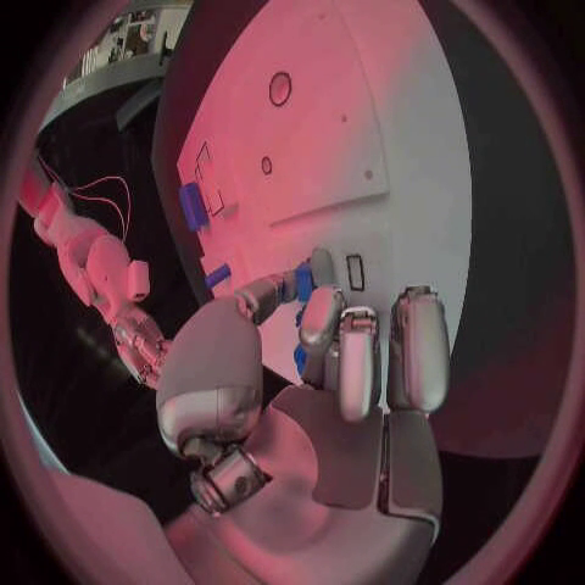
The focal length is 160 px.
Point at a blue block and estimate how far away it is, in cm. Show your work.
Pixel: (191, 200)
Edges: (186, 184), (200, 228)
Span in pixels = sqrt((200 - 186)^2 + (228 - 184)^2) = 46 px
Physical span: about 6.5 cm
Depth = focal length * physical span / span in pixels = 160 * 6.5 / 46 = 22.6 cm
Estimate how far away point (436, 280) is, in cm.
8.4
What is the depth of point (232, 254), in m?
0.23
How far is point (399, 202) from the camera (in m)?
0.08
